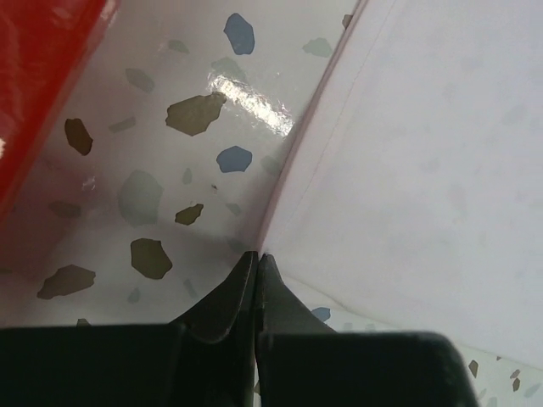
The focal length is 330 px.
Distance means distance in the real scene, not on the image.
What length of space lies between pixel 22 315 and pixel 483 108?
24.8 centimetres

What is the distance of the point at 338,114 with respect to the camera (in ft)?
0.516

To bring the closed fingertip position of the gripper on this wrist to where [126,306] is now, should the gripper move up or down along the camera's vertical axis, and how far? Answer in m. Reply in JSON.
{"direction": "down", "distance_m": 0.021}

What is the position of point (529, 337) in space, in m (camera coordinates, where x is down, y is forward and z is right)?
(0.103, 0.258, 0.199)

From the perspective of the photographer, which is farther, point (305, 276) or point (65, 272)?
point (305, 276)

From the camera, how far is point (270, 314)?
8.1 centimetres

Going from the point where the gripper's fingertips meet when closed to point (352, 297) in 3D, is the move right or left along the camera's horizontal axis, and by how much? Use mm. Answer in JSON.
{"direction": "right", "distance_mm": 51}

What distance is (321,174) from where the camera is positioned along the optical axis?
0.162 meters

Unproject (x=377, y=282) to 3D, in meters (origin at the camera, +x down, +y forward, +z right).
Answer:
(0.044, 0.191, 0.058)

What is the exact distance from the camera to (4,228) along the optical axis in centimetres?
12.4

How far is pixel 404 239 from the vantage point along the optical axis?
19.0 centimetres

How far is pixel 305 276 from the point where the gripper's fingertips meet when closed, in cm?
3.6

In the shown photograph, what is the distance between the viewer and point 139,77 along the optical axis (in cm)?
12.7

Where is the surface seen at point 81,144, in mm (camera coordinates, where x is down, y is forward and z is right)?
(-24, 126, -75)

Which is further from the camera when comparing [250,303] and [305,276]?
[305,276]

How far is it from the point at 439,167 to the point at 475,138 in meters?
0.029

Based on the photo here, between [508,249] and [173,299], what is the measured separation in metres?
0.218

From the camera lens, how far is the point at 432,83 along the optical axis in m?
0.170

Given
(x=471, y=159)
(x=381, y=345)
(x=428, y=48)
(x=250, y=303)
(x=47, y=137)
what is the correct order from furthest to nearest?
(x=471, y=159)
(x=428, y=48)
(x=47, y=137)
(x=250, y=303)
(x=381, y=345)

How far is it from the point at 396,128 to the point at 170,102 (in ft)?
0.365

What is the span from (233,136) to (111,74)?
5.2 cm

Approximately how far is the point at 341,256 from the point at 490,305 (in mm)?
136

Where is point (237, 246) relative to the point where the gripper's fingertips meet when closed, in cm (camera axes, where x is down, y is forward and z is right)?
(-0.5, 1.0, -1.0)

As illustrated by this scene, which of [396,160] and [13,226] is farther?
[396,160]

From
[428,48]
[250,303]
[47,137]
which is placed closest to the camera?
[250,303]

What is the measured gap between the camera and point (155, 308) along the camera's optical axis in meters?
0.152

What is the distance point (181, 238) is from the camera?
148 millimetres
